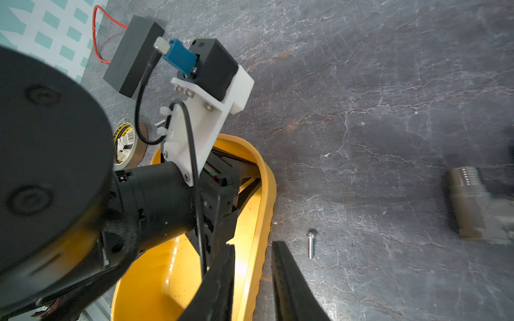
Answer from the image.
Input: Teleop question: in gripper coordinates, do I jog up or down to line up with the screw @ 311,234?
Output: down
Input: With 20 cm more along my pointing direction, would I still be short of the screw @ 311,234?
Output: no
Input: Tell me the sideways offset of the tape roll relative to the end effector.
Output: left by 25.2 cm
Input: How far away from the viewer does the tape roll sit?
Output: roughly 36.2 cm
